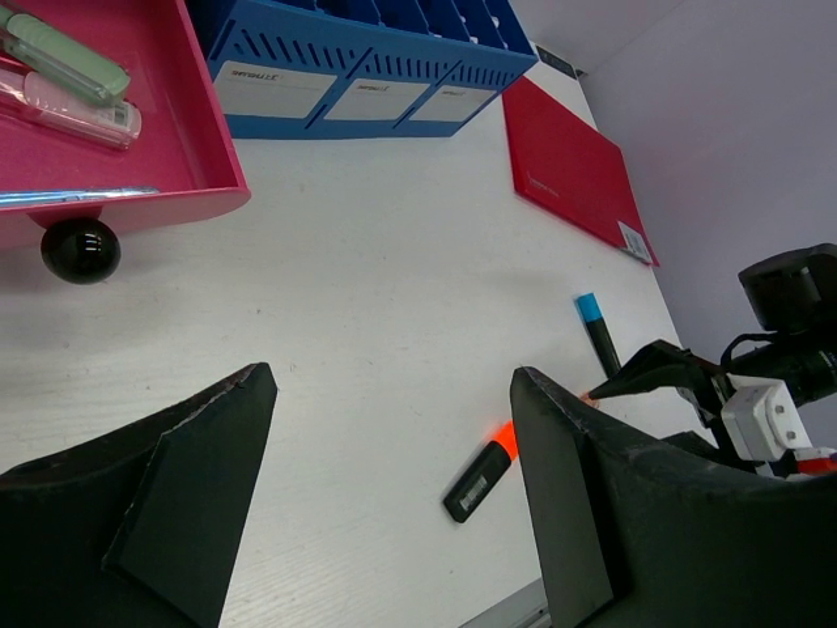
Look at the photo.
The camera is separated from the open pink drawer @ [198, 145] by 28.5 centimetres.
In this image, the open pink drawer @ [198, 145] sits on the gripper's left.
